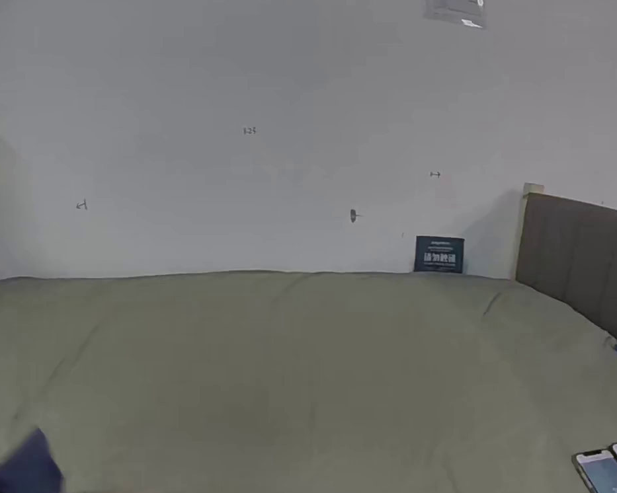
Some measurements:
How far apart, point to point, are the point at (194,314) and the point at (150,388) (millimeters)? 318
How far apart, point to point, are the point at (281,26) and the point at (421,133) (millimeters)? 576
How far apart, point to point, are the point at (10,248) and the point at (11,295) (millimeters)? 401
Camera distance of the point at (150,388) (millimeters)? 515
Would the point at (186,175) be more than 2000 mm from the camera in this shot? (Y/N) N.
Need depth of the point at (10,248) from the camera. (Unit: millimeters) 1265
